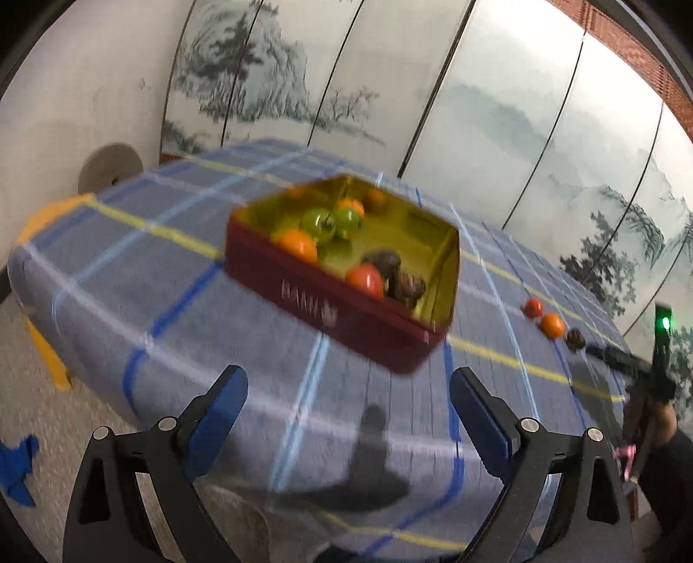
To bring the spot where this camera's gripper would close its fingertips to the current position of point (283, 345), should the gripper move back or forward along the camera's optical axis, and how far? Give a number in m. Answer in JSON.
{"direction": "forward", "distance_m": 0.042}

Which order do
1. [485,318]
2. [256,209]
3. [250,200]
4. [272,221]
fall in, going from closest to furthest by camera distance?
[256,209]
[272,221]
[485,318]
[250,200]

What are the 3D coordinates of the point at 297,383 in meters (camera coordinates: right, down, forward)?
(-0.030, 0.055, 0.154)

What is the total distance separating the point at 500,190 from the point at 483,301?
0.87 meters

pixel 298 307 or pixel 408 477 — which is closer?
pixel 408 477

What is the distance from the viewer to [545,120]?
2.215ft

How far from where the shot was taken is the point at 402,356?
0.17m

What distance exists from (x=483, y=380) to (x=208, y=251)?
0.895 feet

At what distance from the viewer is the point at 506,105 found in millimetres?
696

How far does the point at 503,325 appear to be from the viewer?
288 mm

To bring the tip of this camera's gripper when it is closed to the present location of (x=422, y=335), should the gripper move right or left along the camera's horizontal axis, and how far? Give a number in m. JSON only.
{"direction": "right", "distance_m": 0.046}

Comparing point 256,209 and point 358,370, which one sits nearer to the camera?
point 358,370

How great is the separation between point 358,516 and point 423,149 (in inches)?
42.55

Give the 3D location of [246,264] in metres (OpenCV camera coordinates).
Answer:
(-0.075, -0.021, 0.187)

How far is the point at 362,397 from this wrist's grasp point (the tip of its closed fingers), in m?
0.05

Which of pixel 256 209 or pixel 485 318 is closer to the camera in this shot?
pixel 256 209

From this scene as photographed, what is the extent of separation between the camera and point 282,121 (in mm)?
1094

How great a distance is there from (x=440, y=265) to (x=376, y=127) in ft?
2.90

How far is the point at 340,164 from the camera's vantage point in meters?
0.61

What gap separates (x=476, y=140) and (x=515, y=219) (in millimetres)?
380

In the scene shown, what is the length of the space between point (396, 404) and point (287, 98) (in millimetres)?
1369

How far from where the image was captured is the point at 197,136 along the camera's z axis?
3.866ft

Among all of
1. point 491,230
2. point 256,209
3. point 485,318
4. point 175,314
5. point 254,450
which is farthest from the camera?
point 491,230

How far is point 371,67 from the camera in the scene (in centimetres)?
82.1

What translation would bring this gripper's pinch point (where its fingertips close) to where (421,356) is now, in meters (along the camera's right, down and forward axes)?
(0.049, 0.008, 0.038)

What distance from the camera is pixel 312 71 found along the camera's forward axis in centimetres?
92.4

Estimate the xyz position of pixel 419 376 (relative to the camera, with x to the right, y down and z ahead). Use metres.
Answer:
(0.054, 0.063, 0.189)
